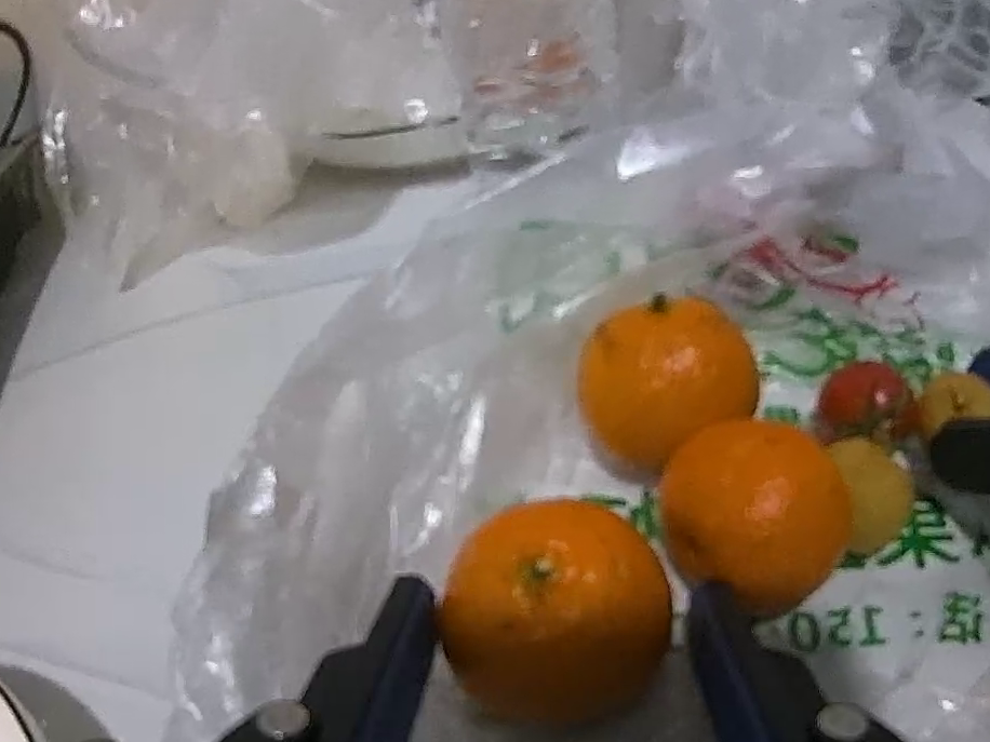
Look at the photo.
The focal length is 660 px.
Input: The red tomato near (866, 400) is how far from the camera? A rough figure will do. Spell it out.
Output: fifteen centimetres
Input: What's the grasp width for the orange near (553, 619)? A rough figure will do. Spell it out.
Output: four centimetres
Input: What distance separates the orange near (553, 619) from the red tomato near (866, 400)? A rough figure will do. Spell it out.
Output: nine centimetres
